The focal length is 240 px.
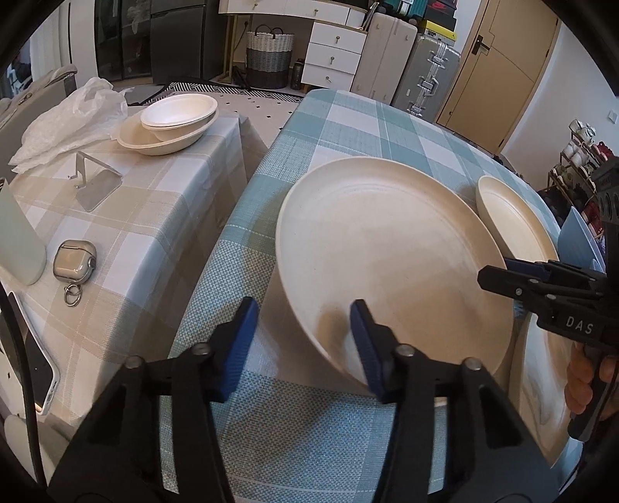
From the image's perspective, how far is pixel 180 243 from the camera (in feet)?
1.197

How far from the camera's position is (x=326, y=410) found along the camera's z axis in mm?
124

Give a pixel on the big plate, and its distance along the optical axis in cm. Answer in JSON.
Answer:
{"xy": [391, 263], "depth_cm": 19.6}

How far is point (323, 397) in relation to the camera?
0.129 meters

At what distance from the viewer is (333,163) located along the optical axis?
21.7cm

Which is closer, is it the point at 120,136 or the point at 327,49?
the point at 120,136

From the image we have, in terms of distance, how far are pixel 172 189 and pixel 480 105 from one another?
3.284 meters

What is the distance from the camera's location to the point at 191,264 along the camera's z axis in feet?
1.385

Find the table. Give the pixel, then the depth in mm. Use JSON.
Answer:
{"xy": [348, 128], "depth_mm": 350}

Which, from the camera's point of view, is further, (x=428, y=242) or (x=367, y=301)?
(x=428, y=242)

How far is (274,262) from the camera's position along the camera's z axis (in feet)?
0.604

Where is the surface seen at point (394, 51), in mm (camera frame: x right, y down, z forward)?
(740, -1535, 1346)

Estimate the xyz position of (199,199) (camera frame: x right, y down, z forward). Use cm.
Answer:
(-19.2, -7.8, 40.8)

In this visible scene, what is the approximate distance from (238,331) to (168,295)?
12.71 inches

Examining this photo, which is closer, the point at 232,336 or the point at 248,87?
the point at 232,336

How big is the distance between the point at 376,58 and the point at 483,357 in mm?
2106

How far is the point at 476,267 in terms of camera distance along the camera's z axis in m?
0.205

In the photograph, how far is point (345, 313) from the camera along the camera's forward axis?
0.522 ft

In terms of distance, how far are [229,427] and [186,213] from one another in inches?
13.52
